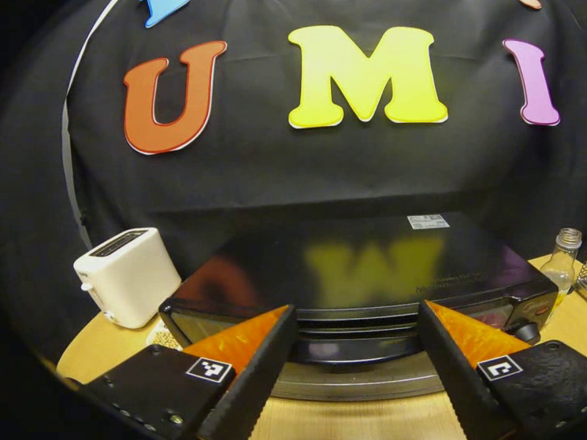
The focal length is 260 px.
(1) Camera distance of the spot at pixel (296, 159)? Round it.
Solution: Around 19 inches.
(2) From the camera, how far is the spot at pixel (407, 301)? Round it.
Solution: It's roughly 6 inches from the lens.
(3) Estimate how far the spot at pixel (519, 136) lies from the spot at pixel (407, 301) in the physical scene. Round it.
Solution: About 22 inches apart.
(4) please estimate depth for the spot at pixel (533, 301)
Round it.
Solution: 4 inches or so.
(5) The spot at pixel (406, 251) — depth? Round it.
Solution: Its depth is about 8 inches.
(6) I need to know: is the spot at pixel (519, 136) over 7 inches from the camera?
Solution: yep
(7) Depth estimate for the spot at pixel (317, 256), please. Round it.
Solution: It's roughly 9 inches from the lens.
